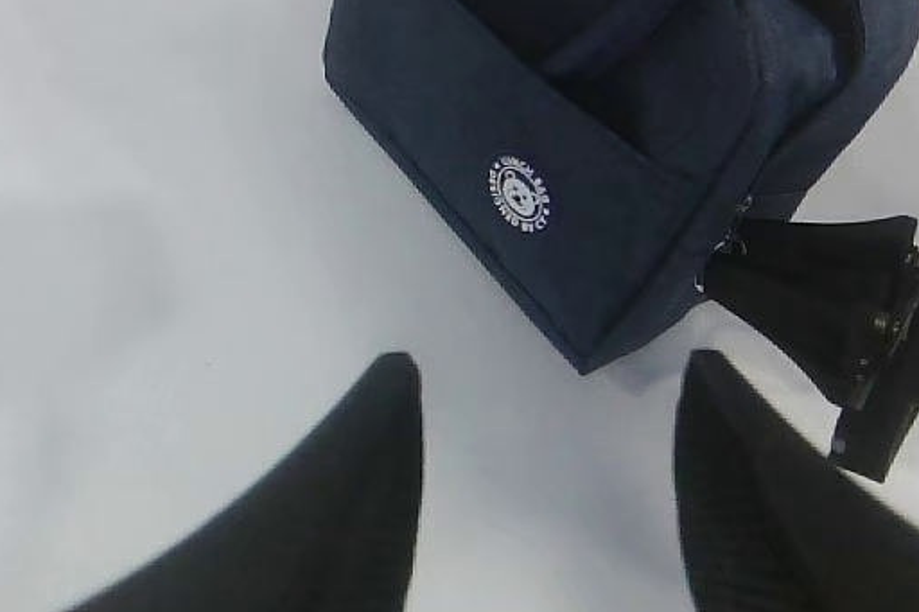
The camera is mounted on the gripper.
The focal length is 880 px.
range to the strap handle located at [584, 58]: 12 inches.
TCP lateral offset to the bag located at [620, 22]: Right: 1 inch.
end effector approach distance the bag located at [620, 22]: 8 inches.
